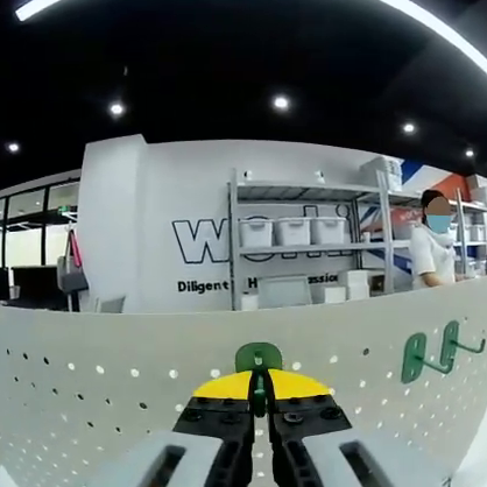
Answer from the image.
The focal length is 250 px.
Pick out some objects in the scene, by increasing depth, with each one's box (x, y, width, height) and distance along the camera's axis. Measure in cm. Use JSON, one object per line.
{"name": "white storage bin", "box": [239, 218, 34, 30], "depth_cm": 204.1}
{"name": "white storage bin", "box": [240, 294, 19, 17], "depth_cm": 206.0}
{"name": "white storage bin", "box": [275, 217, 36, 29], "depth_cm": 207.1}
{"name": "white storage bin", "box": [311, 217, 36, 28], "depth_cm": 209.7}
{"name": "white storage bin", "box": [312, 285, 35, 19], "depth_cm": 218.1}
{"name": "white storage bin", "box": [346, 283, 24, 18], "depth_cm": 219.6}
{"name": "white storage bin", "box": [338, 269, 31, 18], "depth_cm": 229.2}
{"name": "white storage bin", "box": [359, 156, 43, 35], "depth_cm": 235.1}
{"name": "white storage bin", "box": [393, 221, 22, 19], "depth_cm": 263.5}

